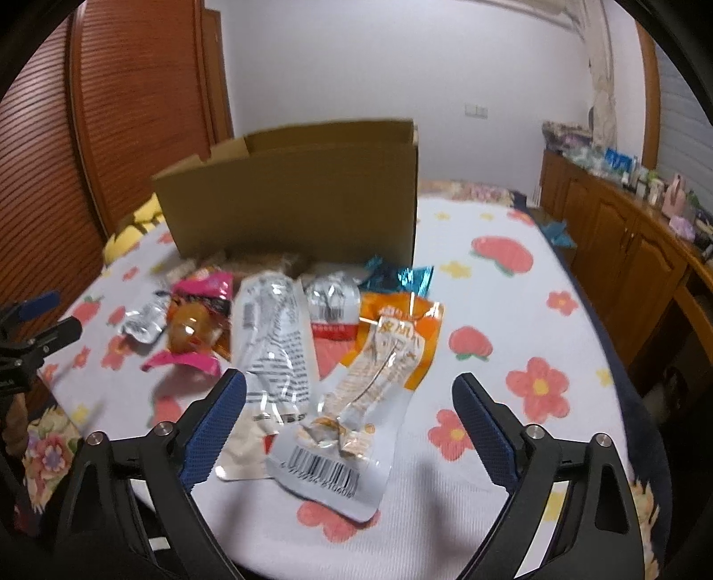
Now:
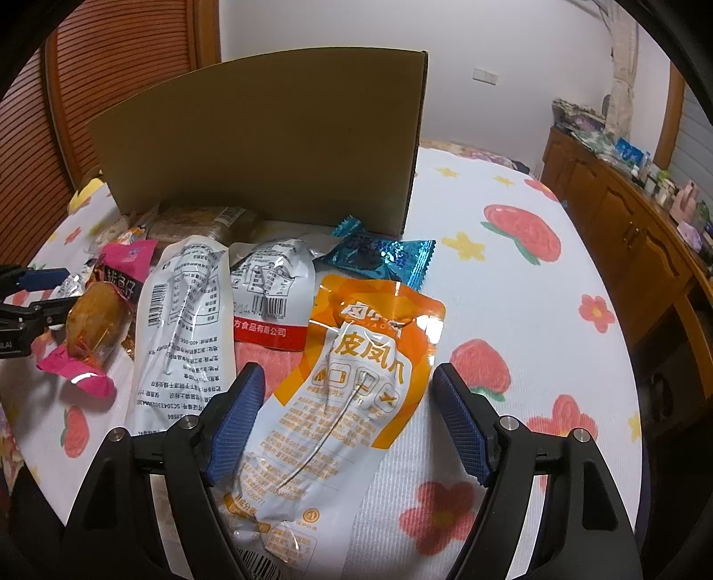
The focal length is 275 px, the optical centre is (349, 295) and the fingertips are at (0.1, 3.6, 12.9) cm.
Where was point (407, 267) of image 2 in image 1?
[417, 284]
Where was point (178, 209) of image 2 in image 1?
[245, 254]
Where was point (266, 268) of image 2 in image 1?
[326, 290]
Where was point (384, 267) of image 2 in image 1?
[401, 286]
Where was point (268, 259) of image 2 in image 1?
[327, 285]
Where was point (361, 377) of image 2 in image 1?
[395, 342]
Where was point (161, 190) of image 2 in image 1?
[222, 240]
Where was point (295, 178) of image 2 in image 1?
[335, 230]
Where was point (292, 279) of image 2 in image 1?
[344, 296]
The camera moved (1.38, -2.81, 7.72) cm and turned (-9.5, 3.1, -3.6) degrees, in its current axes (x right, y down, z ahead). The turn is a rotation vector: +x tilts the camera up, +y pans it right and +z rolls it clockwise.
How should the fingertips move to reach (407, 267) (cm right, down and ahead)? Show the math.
Match in image 1: (417, 284)
Lens distortion: small
Without the rotation = (417, 284) rotated by (9.5, -3.1, 3.6) degrees = (405, 242)
Disparity in y = 242 − 267 = -25 px
Pixels from centre = 242 − 295 = -53 px
Depth = (focal length × move down − pixels from centre × move ahead) ÷ disparity = (275 × (-2.81) − (-53) × 7.72) ÷ (-25) = (-772.75 − (-409.16)) ÷ (-25) = -363.59 ÷ (-25) = 14.5 cm
Right of the camera ≈ 3.2 cm
Down from the camera ≈ -1.6 cm
From the fingertips = (right, down, depth) − fingertips = (3.2, -1.6, 14.5) − (0.1, 3.6, 12.9) = (3.1, -5.2, 1.6) cm
Between the fingers? no
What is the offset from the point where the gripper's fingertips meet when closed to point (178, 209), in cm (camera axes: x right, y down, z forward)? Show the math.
Match in image 1: (245, 254)
Lens distortion: too large to triangulate
Depth ≈ 17.8 cm
Right of the camera ≈ -13.4 cm
Down from the camera ≈ -6.7 cm
From the fingertips = (right, down, depth) − fingertips = (-13.4, -6.7, 17.8) − (0.1, 3.6, 12.9) = (-13.5, -10.3, 4.9) cm
Between the fingers? no
